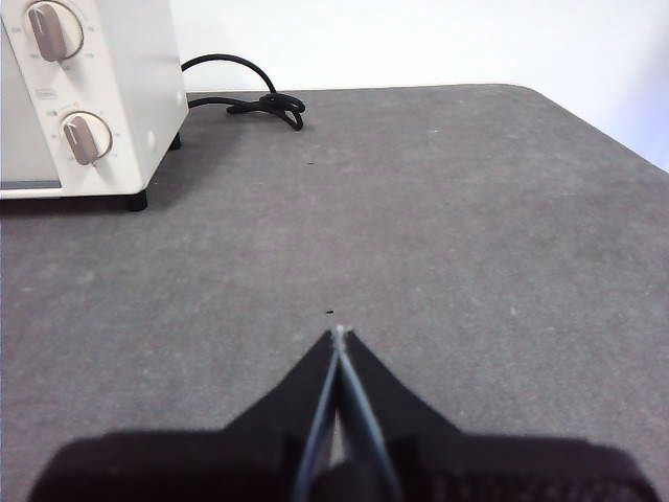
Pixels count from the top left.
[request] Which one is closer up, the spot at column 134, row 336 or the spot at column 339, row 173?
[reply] the spot at column 134, row 336
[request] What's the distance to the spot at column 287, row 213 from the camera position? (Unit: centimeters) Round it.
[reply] 43 cm
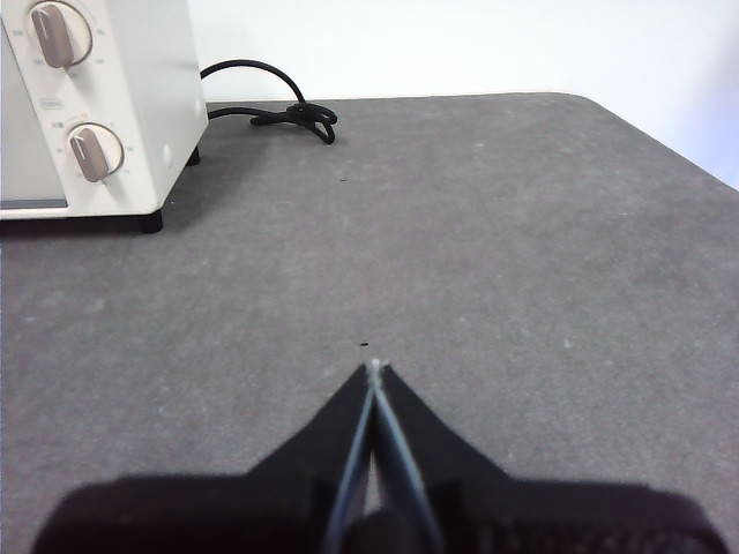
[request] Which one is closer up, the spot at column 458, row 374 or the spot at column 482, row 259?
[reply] the spot at column 458, row 374
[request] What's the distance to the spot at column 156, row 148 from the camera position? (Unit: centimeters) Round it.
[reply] 39 cm
